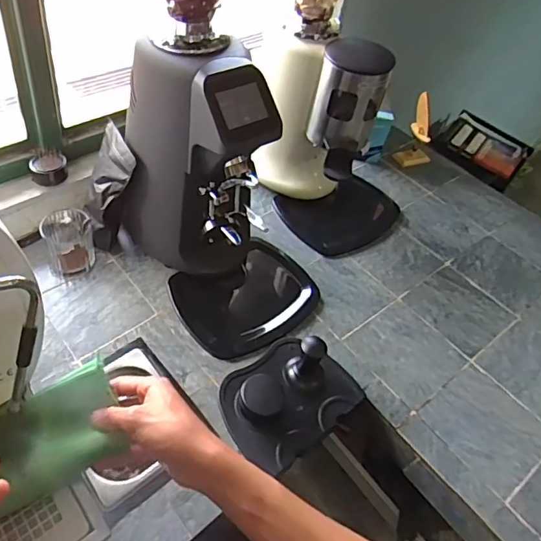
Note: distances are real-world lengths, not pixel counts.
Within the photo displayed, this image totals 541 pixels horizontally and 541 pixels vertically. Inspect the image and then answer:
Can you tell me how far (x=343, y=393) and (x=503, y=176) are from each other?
1.02 metres

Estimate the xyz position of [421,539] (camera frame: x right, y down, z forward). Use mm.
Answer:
(235, 425, 892)

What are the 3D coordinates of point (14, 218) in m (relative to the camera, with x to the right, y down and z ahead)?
(-0.460, -0.094, 0.838)

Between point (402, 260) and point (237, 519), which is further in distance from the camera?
point (402, 260)

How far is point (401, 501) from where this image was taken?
951mm

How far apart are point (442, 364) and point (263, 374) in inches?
11.83

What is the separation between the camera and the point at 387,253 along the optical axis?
0.98 meters

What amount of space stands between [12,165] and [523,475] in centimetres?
91.9

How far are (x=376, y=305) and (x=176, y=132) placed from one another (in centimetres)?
46.1

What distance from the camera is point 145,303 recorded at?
83.3 centimetres

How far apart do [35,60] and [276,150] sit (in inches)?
18.93

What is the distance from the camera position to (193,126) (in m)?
0.66

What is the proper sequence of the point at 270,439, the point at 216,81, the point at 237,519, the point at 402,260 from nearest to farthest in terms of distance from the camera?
the point at 237,519
the point at 216,81
the point at 270,439
the point at 402,260

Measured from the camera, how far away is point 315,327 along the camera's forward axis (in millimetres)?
858

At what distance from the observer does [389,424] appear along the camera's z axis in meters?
0.79

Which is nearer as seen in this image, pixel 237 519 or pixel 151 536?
pixel 237 519

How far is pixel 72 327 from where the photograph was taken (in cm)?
78.1

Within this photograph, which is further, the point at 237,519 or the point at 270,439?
the point at 270,439

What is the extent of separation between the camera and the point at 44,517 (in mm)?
481

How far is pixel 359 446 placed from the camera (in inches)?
38.70

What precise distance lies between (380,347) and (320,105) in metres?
0.42

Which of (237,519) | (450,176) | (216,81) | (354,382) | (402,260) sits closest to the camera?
(237,519)

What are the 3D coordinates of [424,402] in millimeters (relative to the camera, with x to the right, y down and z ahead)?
(225, 193, 810)
